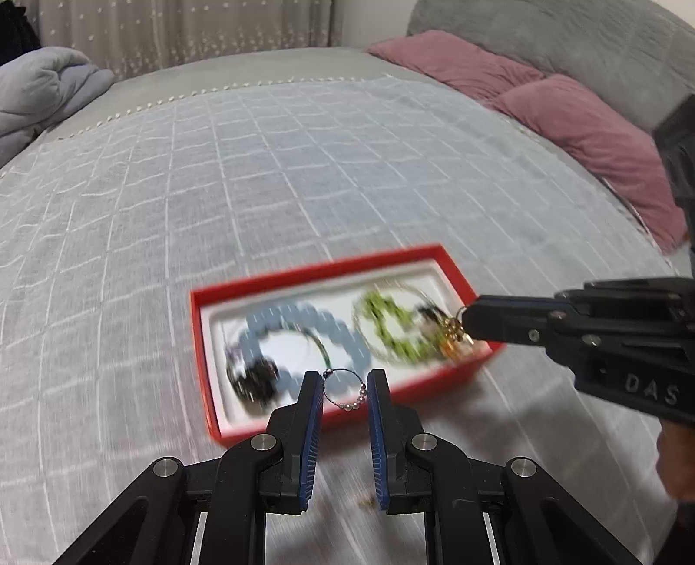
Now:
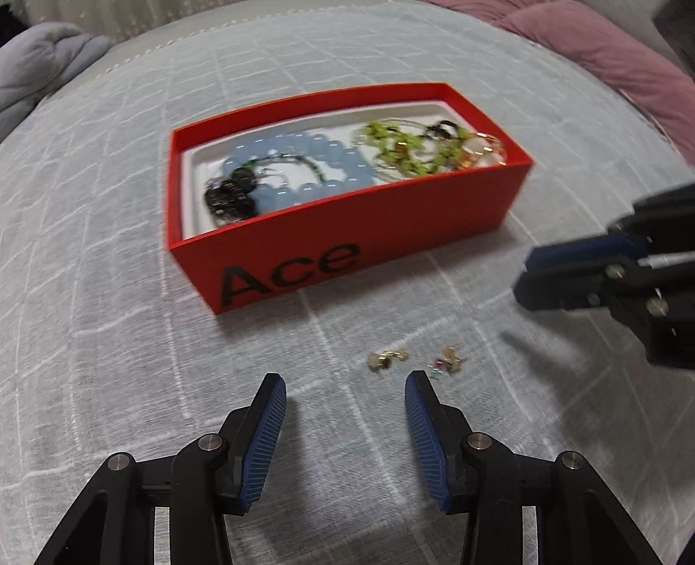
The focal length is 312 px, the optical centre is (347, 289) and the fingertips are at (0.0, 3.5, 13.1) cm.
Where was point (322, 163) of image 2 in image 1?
[327, 340]
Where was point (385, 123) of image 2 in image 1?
[382, 294]
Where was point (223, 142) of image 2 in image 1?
[238, 306]
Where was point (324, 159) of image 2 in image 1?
[329, 337]
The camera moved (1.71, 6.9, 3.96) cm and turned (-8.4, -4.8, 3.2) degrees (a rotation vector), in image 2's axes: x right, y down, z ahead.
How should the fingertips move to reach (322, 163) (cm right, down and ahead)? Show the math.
In image 1: (327, 340)
Lens distortion: small
Without the rotation = (327, 340) rotated by (8.4, 4.8, -3.2) degrees = (355, 294)
Parallax in y = 294 - 163 = 131 px
Pixels from centre = 294 - 289 = 5 px
Depth = (focal length × move down - pixels from centre × move ahead) / parallax = (312 × 6.9 - 5 × 3.96) / 131 = (2152.8 - 19.8) / 131 = 2133 / 131 = 16.3 cm
Right of the camera ≈ -1.4 cm
Down from the camera ≈ -7.0 cm
Offset = (right, down, depth) - fingertips = (-1.4, -7.0, 16.3) - (0.0, 3.5, 13.1) = (-1.4, -10.5, 3.2) cm
Would closing now pinch that exact spot? no
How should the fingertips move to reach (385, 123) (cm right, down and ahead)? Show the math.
In image 1: (382, 294)
Lens distortion: too large to triangulate
Depth ≈ 16.9 cm
Right of the camera ≈ 2.3 cm
Down from the camera ≈ -10.0 cm
Offset = (right, down, depth) - fingertips = (2.3, -10.0, 16.9) - (0.0, 3.5, 13.1) = (2.3, -13.5, 3.8) cm
Would closing now pinch that exact spot? no
